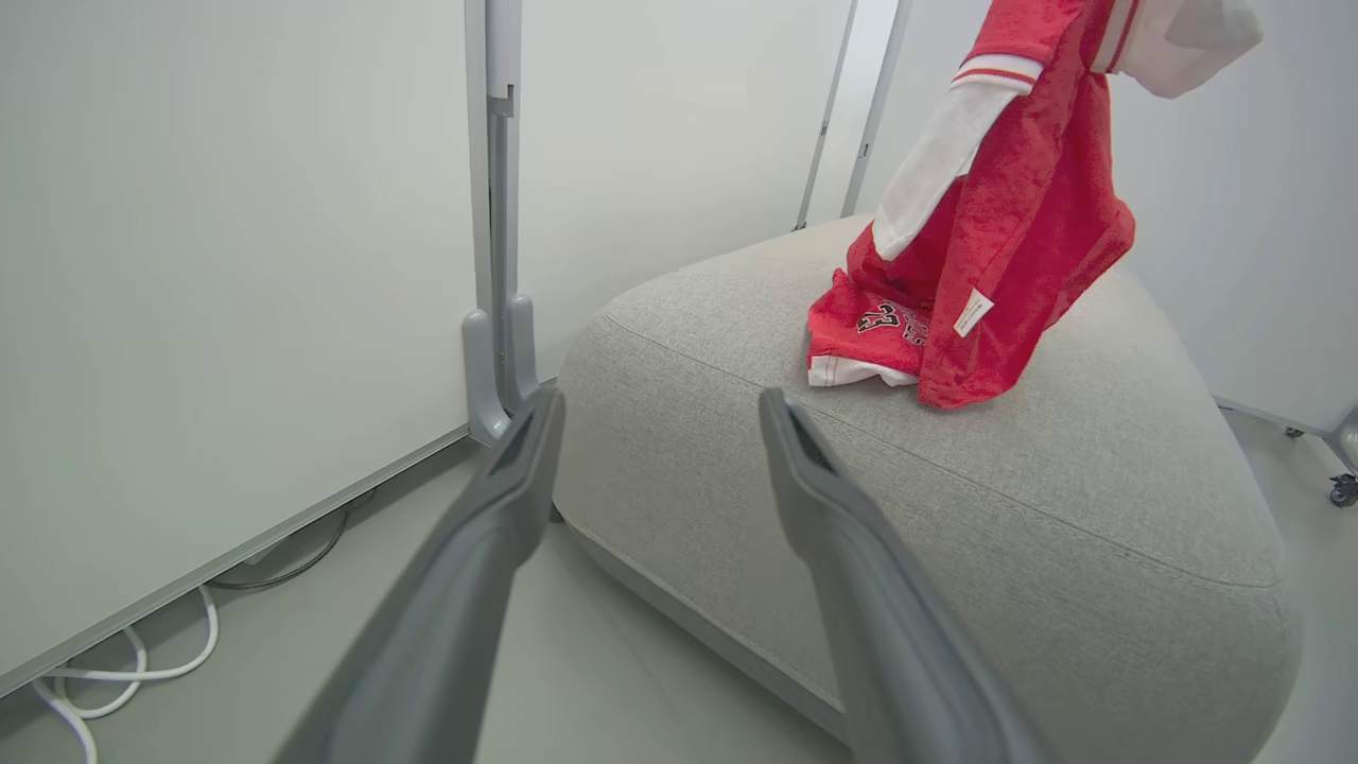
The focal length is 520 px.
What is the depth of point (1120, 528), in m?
0.286
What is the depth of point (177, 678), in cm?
45.3
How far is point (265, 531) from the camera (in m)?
0.519
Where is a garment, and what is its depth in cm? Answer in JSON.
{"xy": [988, 245], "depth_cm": 32.4}
